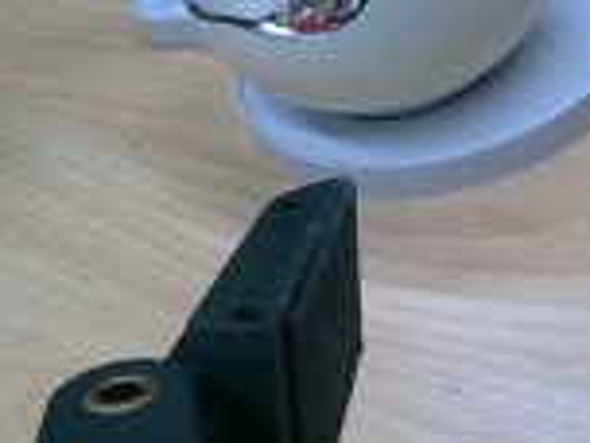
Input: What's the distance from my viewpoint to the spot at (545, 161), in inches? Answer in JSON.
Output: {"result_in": 11.1}
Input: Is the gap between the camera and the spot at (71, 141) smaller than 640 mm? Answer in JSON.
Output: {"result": true}
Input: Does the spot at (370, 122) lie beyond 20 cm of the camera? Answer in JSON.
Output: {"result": true}
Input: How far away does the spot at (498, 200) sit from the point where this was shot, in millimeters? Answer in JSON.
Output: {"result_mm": 278}
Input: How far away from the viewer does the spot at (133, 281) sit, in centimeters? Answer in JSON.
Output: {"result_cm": 31.4}
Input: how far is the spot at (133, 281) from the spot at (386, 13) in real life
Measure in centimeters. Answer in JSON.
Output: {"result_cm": 13.4}
